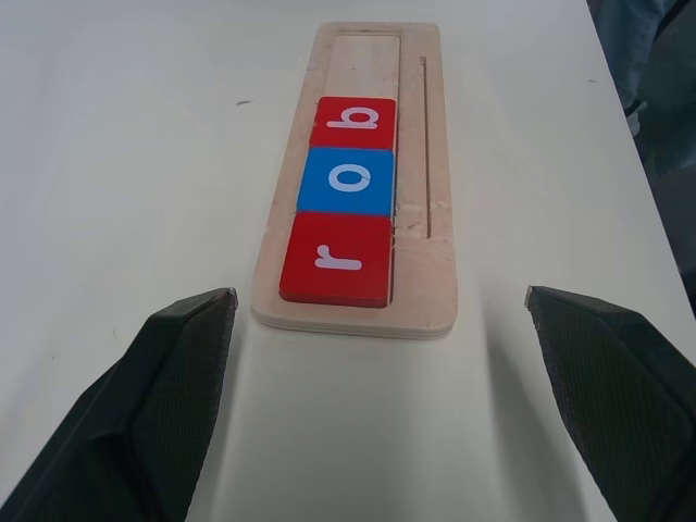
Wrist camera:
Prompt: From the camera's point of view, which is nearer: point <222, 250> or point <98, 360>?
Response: I'd say point <98, 360>.

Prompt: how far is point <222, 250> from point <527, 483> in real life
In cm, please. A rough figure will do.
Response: It comes to 11 cm.

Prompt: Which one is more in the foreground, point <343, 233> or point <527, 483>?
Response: The closer one is point <527, 483>.

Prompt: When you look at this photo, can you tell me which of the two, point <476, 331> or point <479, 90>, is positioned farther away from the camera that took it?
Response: point <479, 90>

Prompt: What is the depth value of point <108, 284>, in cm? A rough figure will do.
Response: Point <108, 284> sits about 13 cm away.

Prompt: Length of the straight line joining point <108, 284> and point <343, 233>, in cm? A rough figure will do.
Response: It comes to 8 cm.

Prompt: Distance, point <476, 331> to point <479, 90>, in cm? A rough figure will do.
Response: Roughly 12 cm in a straight line.

